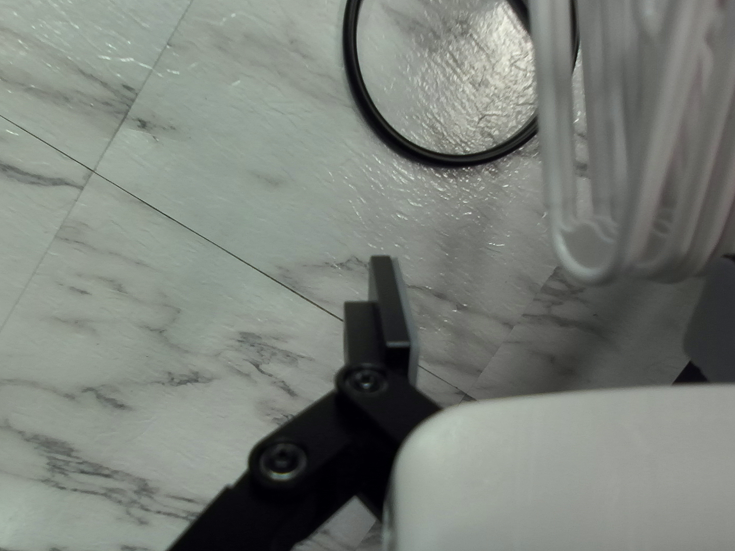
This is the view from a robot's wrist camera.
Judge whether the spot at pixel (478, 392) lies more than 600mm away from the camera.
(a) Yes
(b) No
(b)
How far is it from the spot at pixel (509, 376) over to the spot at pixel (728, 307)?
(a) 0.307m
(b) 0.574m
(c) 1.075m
(a)
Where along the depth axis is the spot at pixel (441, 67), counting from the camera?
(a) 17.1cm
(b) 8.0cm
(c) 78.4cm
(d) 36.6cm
(d)
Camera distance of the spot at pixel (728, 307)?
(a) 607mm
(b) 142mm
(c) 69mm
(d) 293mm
(b)
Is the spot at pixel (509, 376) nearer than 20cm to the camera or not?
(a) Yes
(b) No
(b)
